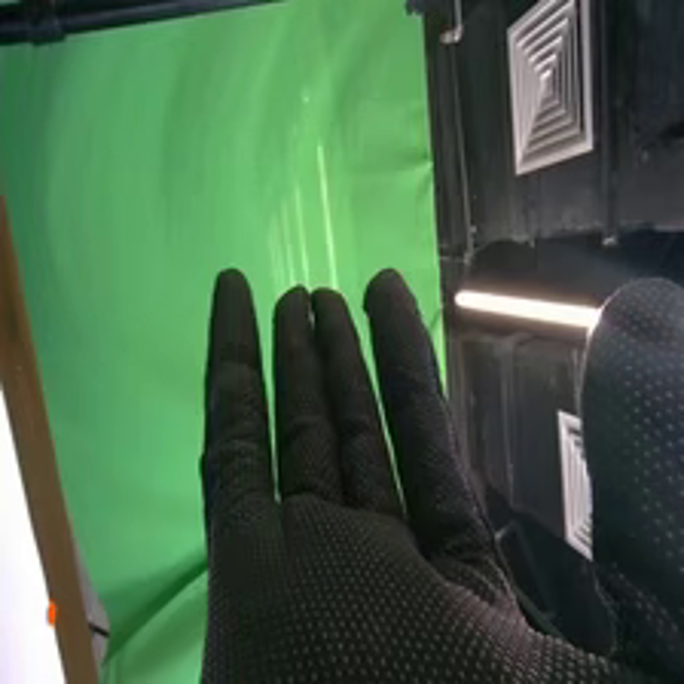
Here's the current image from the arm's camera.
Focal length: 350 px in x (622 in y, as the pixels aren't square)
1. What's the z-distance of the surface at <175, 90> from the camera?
1.111 metres
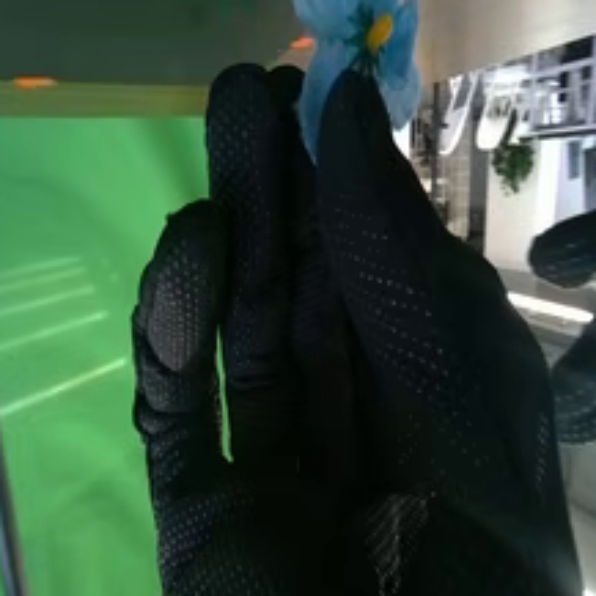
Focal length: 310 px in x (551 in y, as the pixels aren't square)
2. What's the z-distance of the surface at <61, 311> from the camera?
0.999 metres
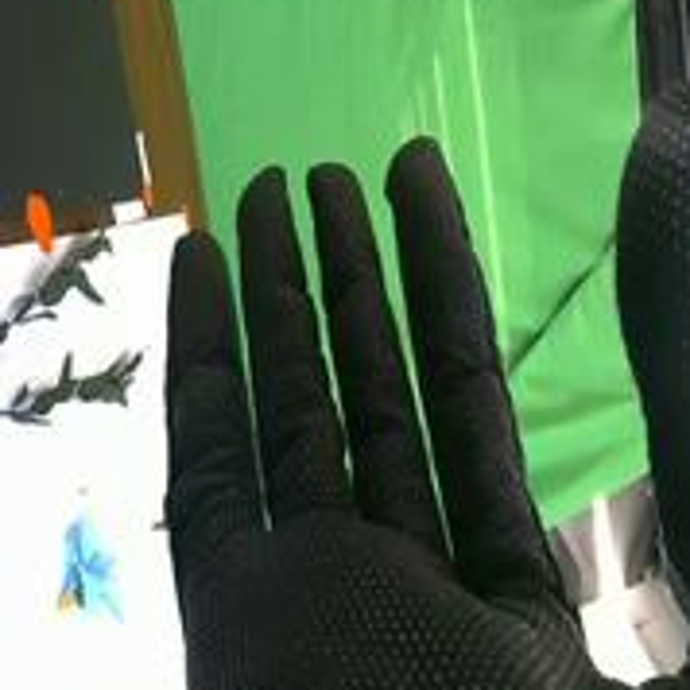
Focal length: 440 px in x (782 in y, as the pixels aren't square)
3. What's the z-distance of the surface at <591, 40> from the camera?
1.172 metres
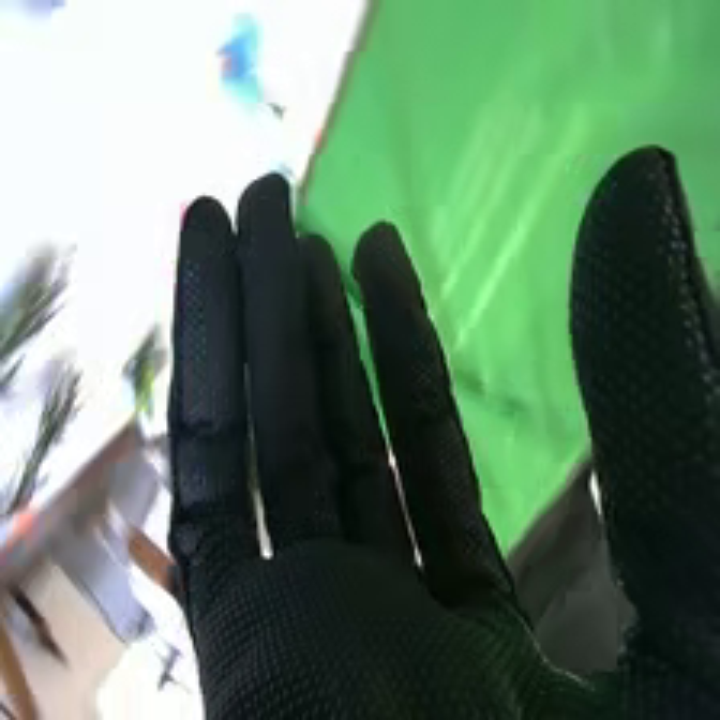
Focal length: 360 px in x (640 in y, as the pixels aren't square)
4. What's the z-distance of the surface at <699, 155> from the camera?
1.084 metres
